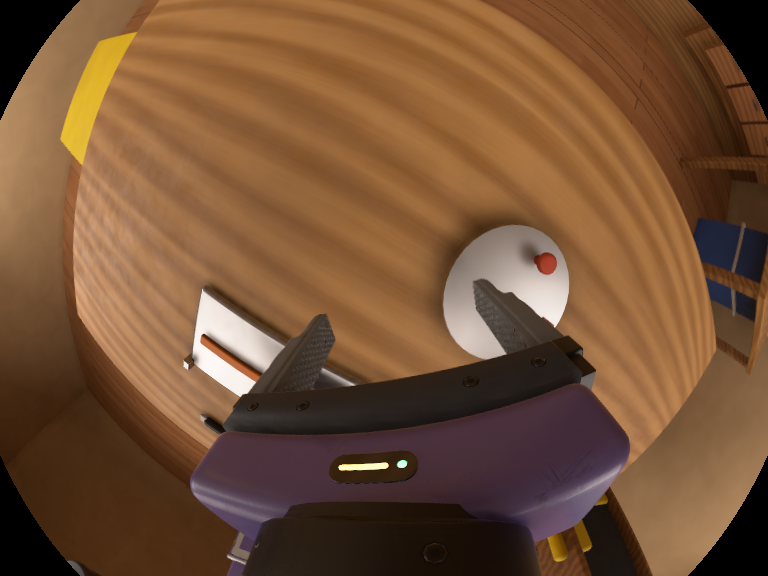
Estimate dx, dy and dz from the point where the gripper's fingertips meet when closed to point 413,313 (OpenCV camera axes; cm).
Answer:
(1.7, 0.8, 7.0)

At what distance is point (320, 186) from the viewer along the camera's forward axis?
222 millimetres

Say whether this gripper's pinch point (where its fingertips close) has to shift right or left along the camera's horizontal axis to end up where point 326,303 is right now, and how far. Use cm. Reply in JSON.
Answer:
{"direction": "left", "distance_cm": 7.2}

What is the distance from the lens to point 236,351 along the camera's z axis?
10.66 inches

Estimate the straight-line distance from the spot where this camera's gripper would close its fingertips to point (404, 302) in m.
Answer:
0.068

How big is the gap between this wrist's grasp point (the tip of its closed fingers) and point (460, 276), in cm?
7.1

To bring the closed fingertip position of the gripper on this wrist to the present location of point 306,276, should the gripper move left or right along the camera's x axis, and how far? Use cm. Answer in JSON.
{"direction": "left", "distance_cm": 9.2}

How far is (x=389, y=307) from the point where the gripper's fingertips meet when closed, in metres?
0.070

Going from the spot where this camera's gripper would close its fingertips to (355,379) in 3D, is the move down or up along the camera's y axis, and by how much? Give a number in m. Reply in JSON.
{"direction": "down", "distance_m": 0.086}

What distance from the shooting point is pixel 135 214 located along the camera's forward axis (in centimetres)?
23.6

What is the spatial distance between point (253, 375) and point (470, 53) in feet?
1.448

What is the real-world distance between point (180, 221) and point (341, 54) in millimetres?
270

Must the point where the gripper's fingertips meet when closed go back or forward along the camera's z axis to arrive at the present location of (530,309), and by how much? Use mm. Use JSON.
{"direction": "back", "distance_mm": 75}

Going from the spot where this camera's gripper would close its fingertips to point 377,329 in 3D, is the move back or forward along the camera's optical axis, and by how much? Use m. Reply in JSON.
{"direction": "forward", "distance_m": 0.078}

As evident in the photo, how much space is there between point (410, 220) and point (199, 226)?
245mm

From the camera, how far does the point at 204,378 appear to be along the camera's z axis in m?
0.308

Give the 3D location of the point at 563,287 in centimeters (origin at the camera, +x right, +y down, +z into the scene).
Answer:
(18.5, -0.1, 21.4)

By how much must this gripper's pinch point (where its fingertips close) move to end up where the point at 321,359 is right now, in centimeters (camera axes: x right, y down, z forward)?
(-5.4, 2.9, -2.6)

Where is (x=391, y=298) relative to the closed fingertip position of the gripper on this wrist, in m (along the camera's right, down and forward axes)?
(-0.005, -0.008, 0.067)

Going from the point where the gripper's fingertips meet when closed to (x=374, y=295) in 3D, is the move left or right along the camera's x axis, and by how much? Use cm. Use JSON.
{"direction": "left", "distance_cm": 2.2}
